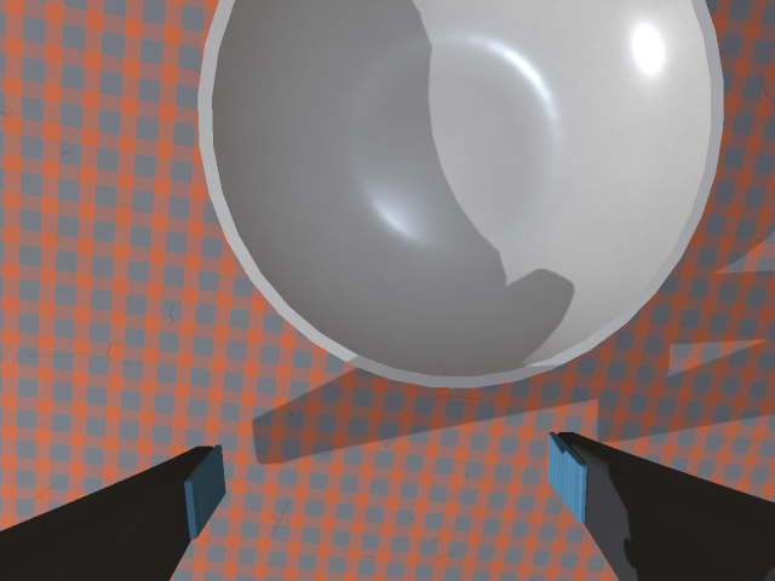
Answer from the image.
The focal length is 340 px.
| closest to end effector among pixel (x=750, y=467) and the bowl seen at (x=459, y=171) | bowl |
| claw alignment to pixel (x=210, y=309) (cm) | left 5.6 and up 4.9 |
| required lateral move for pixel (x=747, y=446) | right |
